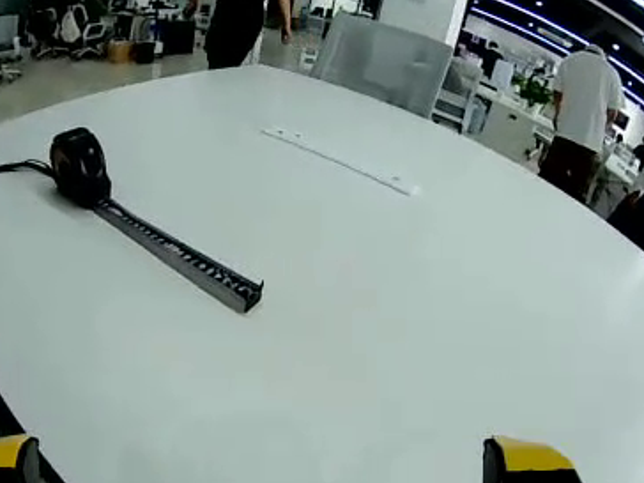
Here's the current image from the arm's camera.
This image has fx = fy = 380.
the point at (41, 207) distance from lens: 0.367m
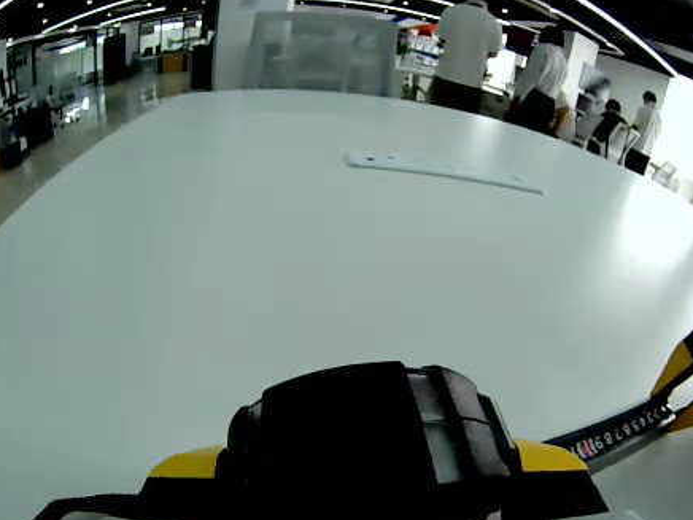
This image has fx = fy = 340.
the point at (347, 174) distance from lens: 0.361m
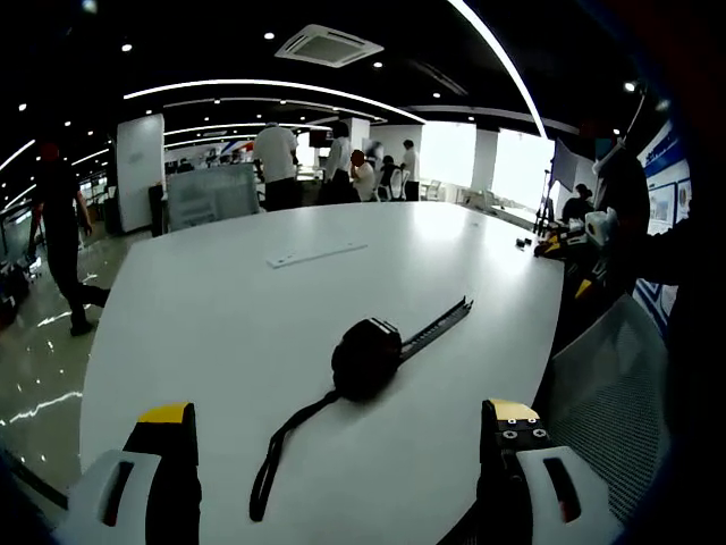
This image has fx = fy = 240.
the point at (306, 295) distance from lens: 0.457m
